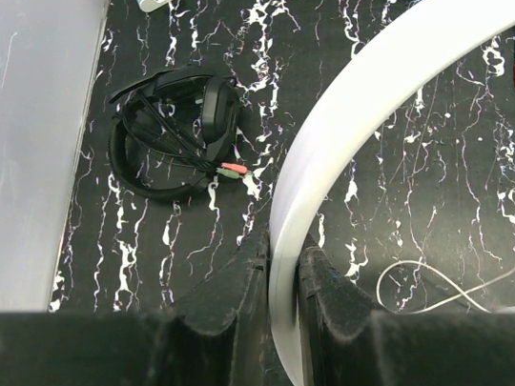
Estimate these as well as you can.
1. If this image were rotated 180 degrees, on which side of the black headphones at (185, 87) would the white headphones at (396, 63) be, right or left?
left
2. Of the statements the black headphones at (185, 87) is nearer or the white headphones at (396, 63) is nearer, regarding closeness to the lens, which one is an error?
the black headphones is nearer
